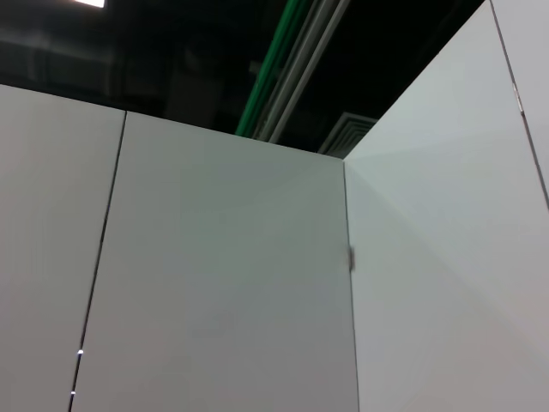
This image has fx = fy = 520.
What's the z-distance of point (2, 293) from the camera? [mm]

677 mm.

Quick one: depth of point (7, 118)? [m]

About 0.790 m.

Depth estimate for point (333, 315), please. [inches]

About 33.3 in from the camera.

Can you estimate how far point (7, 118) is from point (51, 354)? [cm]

roughly 36.6 cm

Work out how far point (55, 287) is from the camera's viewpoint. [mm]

704 mm, roughly.

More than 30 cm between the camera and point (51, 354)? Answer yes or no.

Yes

